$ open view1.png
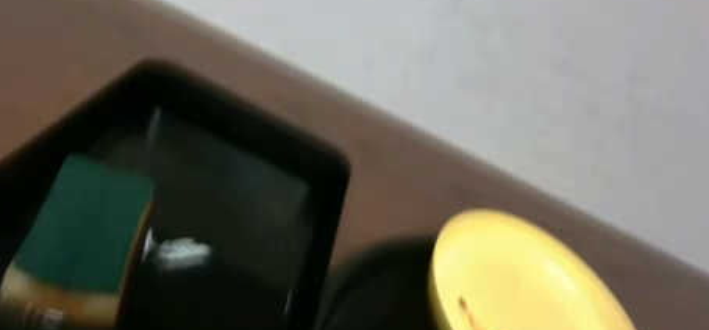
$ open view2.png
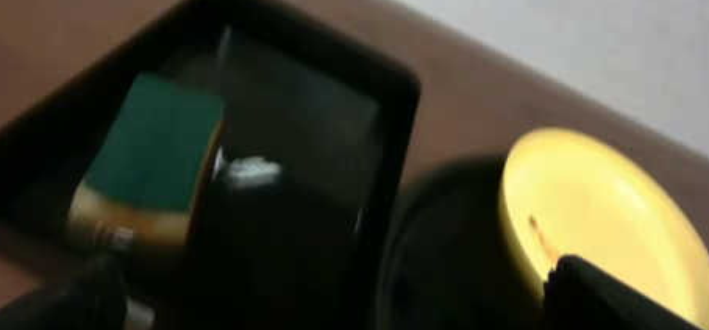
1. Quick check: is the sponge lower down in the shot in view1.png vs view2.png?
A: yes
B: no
A
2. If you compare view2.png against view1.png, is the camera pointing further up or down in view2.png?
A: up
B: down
B
